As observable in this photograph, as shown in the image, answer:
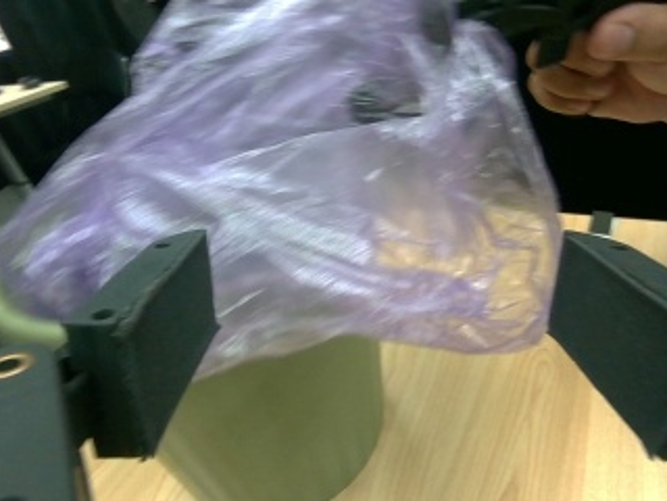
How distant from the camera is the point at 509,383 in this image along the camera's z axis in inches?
13.56

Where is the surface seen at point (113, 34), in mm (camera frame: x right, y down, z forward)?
(-905, -890, 1877)

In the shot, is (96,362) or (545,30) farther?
(545,30)

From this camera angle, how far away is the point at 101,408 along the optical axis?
63mm

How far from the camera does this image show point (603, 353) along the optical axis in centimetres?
8.1

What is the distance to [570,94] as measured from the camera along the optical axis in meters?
0.248

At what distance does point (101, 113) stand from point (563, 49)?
223.6 centimetres

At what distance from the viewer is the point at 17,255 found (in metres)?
0.200

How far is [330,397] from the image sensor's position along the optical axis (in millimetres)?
250

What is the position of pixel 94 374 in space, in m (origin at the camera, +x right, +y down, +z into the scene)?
(-0.032, 0.017, 0.062)

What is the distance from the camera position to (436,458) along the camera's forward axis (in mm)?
307

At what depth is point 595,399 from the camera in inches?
12.54

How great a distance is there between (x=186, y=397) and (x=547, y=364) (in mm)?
279

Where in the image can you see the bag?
[322, 176]

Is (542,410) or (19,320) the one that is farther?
(542,410)

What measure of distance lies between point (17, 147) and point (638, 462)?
2.356 m

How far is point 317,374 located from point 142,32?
1.449 meters

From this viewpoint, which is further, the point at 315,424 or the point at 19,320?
the point at 315,424
